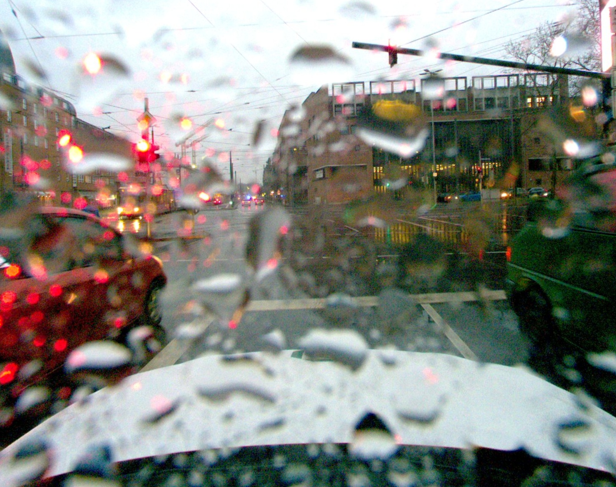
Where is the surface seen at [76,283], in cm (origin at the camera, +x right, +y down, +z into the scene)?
(-185, 30, 342)

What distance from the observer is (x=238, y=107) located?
42.1 feet

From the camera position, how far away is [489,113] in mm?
63934

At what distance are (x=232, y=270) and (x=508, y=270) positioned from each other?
550 cm

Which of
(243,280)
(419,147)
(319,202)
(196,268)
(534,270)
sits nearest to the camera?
(534,270)

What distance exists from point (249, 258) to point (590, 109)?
1319 cm

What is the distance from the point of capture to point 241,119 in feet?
42.3

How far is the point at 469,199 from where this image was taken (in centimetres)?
4806

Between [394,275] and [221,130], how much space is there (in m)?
8.09

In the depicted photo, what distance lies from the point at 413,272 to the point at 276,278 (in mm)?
2584

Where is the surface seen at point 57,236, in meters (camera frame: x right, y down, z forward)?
(-2.01, -0.07, 3.39)

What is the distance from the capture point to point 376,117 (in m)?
66.0

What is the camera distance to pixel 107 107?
11.8m

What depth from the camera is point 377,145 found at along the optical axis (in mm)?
66428

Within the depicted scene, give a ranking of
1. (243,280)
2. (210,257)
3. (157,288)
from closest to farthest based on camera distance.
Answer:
(157,288) < (243,280) < (210,257)

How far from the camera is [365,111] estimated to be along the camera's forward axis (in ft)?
220

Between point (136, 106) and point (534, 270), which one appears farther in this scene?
point (136, 106)

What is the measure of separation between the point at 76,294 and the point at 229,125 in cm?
1052

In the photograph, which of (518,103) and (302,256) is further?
(518,103)

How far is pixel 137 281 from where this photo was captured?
4.50m

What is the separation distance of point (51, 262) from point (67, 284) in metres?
0.29

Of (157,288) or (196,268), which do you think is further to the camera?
(196,268)

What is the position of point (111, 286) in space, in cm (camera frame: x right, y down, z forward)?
(-183, 38, 397)
